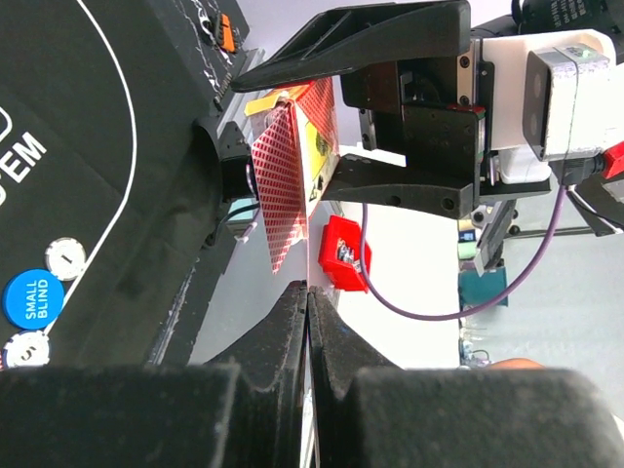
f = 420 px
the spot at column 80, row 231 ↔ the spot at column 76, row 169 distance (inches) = 2.4
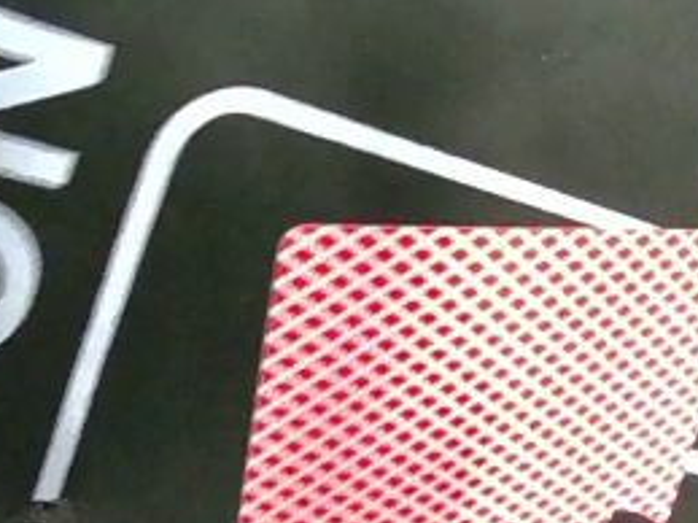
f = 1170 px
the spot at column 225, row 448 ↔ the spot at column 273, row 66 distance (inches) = 2.1
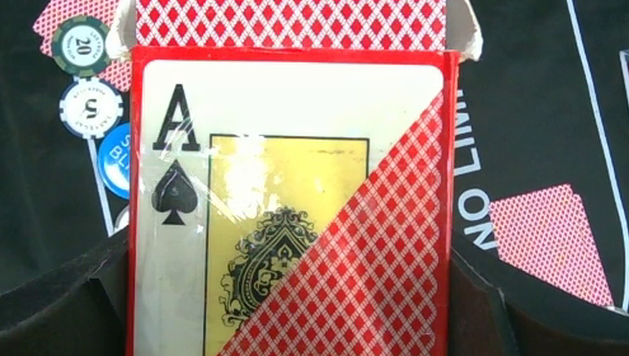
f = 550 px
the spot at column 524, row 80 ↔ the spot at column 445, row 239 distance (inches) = 12.4
